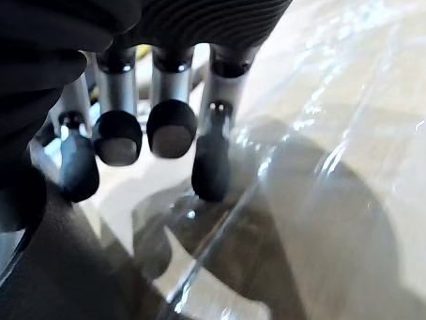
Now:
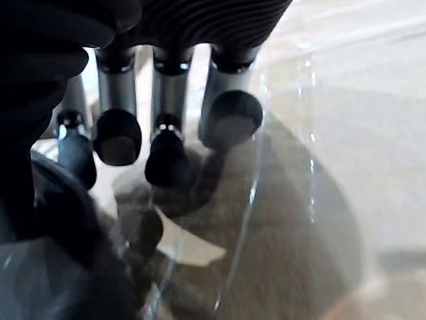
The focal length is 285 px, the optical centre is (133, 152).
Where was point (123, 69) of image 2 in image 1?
on the gripper
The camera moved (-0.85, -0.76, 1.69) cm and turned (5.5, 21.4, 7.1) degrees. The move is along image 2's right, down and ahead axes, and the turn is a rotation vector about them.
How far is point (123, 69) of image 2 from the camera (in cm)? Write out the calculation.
Match in image 1: it moves with the camera, so can't triangulate
Estimated depth ≈ 11.6 cm
